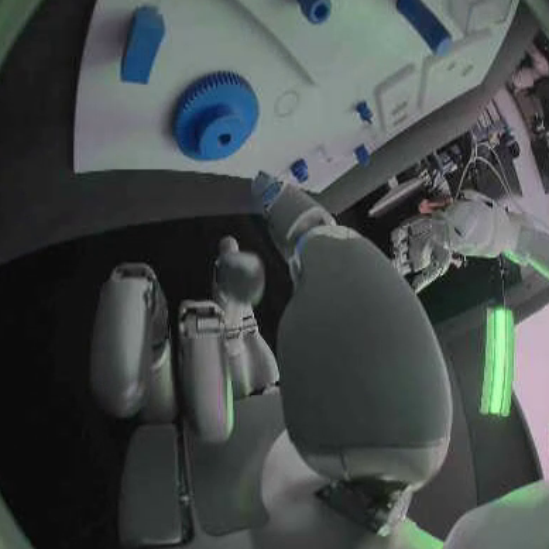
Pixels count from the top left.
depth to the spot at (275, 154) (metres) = 0.201
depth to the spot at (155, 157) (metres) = 0.120
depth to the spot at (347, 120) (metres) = 0.192
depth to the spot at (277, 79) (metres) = 0.112
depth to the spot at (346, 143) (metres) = 0.242
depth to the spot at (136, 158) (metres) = 0.109
